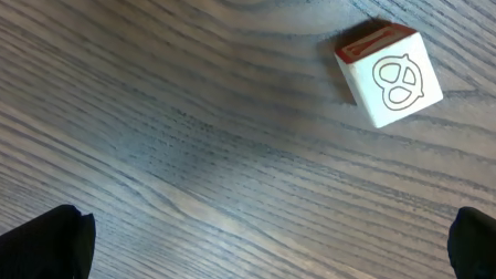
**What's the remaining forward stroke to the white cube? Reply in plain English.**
Still 6.0 centimetres.

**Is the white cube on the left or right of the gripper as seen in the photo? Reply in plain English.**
Right.

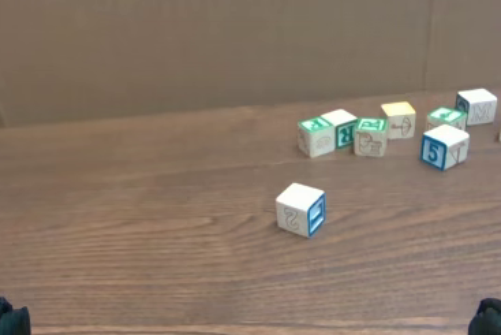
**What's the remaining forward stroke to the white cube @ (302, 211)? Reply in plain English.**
Still 23.1 centimetres.

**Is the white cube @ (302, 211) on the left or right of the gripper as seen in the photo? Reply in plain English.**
Right.

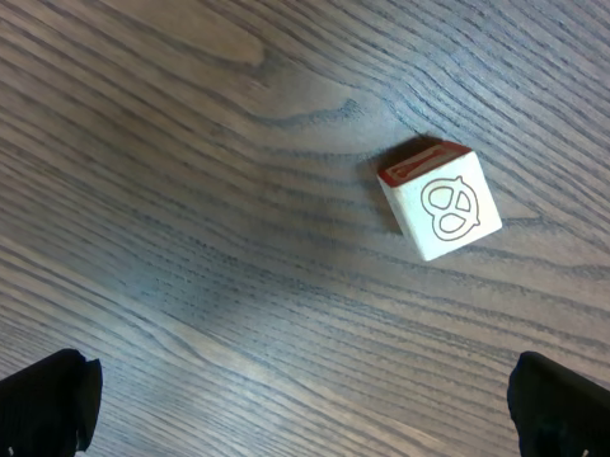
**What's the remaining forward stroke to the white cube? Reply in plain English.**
Still 6.0 centimetres.

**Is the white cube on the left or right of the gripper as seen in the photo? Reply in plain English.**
Right.

